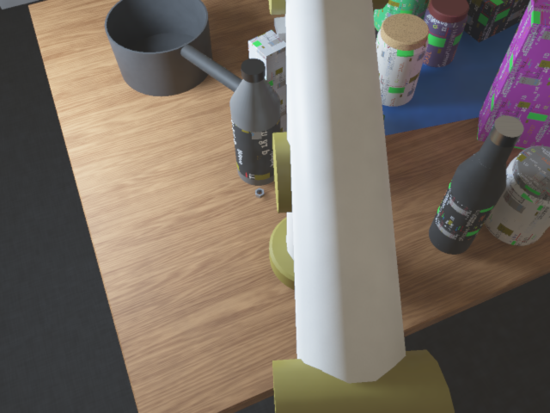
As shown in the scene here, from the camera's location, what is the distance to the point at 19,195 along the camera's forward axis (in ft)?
5.820

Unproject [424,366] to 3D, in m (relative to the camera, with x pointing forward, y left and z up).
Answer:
(0.296, -0.084, -0.090)

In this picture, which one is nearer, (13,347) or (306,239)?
(306,239)

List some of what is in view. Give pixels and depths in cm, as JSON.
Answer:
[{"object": "jar", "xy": [444, 30], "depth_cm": 86.2}]

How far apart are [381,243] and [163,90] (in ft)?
2.175

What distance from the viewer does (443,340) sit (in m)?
1.487

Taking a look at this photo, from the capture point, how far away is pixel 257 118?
67.6 cm

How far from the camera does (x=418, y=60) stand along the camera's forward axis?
0.804m

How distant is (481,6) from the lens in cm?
92.4

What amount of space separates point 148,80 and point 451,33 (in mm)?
507

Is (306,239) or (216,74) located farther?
(216,74)

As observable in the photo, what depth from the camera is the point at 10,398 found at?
55.58 inches

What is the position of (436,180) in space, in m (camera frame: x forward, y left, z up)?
(0.800, -0.247, 0.040)

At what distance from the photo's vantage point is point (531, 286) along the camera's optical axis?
1574 millimetres

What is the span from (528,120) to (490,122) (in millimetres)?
53

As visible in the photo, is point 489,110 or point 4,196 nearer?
point 489,110

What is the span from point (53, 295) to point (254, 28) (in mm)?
1043

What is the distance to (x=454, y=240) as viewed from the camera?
0.700m
